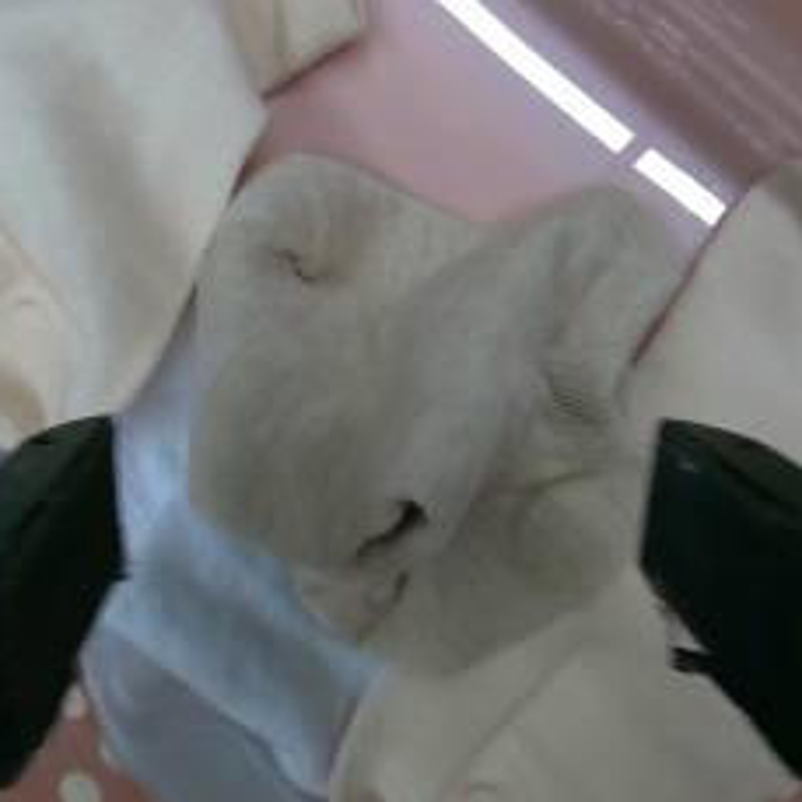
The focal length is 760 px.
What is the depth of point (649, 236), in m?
0.137
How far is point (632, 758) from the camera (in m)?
0.156
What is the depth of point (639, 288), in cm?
13.3
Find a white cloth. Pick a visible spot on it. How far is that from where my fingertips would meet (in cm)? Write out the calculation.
Where the fingertips would meet: at (374, 460), depth ≈ 11.2 cm
White cloth: at (415, 337), depth ≈ 12.1 cm
Forward = object depth - fingertip depth = 12.1 - 11.2 = 0.9 cm
Right of the fingertips ≈ 0.7 cm
Down from the fingertips ≈ -1.9 cm
Distance = sqrt(forward^2 + right^2 + down^2) = sqrt(0.9^2 + 0.7^2 + (-1.9)^2) = 2.2 cm
